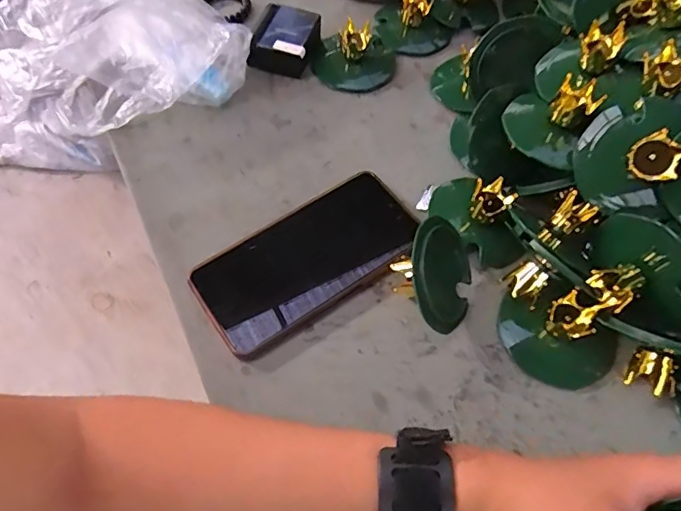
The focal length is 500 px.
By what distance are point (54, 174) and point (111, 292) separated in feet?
1.253

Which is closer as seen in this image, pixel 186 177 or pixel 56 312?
pixel 186 177

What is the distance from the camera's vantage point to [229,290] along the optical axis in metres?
0.346

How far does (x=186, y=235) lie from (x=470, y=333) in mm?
219

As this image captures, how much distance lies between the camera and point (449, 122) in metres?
0.444

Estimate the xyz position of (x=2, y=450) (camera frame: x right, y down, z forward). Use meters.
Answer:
(-0.142, 0.082, 0.204)

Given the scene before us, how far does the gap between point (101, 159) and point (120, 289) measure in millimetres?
338

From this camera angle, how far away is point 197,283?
0.347 m

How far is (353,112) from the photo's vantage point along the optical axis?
0.448m

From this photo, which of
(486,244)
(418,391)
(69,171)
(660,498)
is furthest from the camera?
(69,171)

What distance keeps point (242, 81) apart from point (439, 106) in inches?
6.97

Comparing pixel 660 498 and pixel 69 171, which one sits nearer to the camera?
pixel 660 498

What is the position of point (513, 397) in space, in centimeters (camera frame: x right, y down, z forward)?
(11.2, 9.2, 33.3)

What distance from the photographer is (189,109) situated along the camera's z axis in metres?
0.440

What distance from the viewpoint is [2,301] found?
1.065 metres

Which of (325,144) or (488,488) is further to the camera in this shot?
(325,144)

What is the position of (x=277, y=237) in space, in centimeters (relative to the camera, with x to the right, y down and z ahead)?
(-4.7, -1.3, 36.9)

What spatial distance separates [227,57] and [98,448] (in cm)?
32.0

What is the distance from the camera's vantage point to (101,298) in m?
1.092

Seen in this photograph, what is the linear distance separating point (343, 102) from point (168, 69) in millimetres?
152

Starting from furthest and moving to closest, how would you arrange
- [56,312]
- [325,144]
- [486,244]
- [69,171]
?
[69,171], [56,312], [325,144], [486,244]

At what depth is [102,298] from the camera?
1090 millimetres

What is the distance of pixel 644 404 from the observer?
1.099 feet
